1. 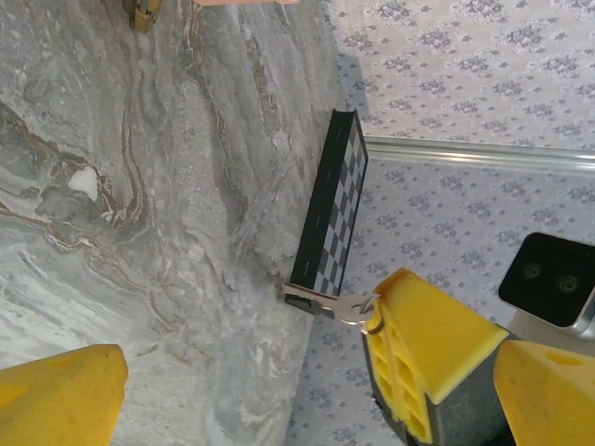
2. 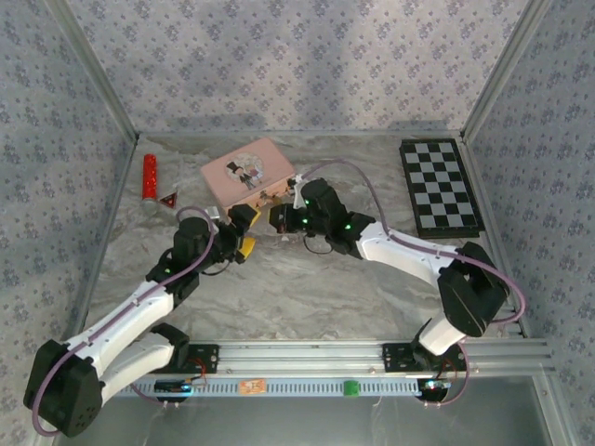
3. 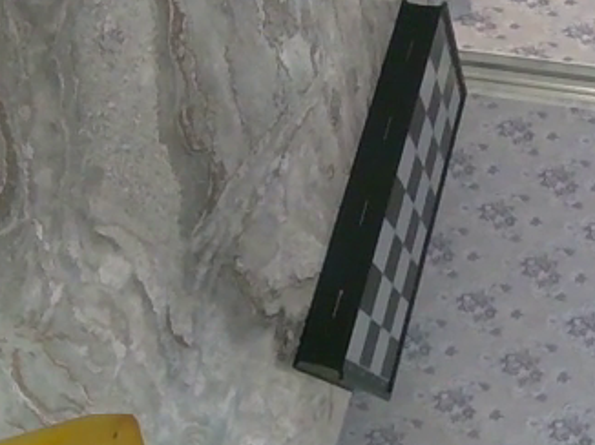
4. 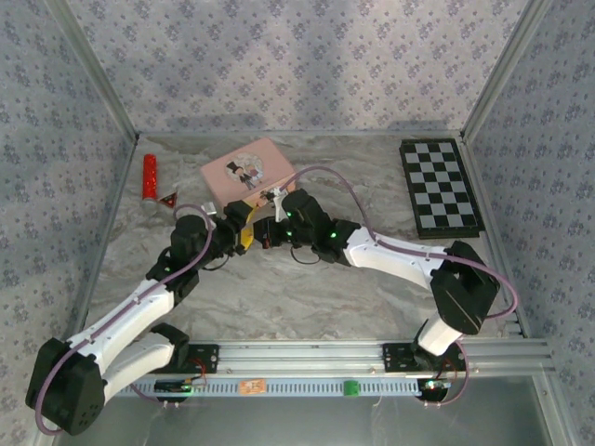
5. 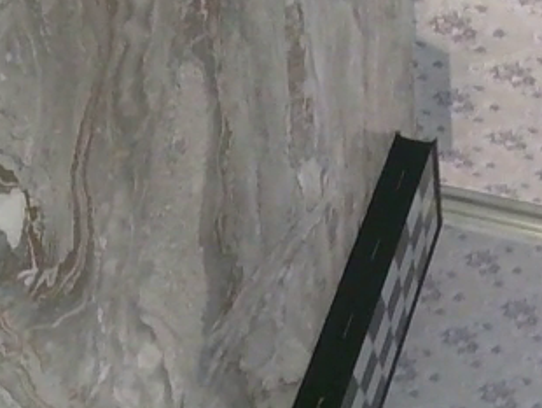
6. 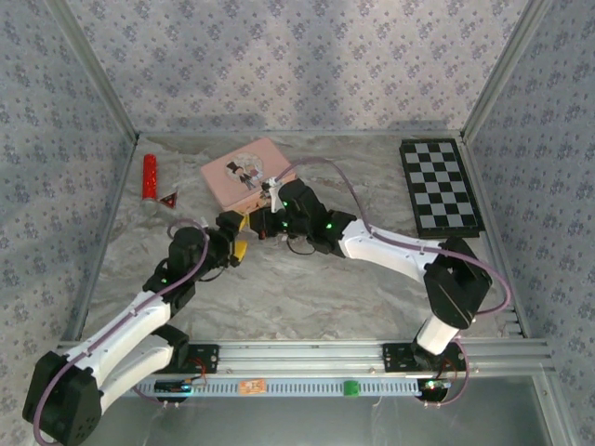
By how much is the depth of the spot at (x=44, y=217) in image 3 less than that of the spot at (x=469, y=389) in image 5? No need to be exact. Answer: 0.52 metres.
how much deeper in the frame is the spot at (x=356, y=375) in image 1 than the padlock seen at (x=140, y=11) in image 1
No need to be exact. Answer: 0.54 metres.
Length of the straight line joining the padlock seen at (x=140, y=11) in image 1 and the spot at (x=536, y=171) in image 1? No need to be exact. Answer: 0.85 metres.
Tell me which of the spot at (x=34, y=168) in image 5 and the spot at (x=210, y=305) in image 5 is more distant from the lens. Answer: The spot at (x=210, y=305) in image 5.
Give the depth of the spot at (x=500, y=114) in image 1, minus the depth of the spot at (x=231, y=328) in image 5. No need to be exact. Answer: 0.29 metres.
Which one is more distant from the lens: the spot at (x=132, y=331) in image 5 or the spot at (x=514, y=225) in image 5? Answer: The spot at (x=514, y=225) in image 5.
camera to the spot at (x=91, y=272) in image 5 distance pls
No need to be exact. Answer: 0.30 metres.
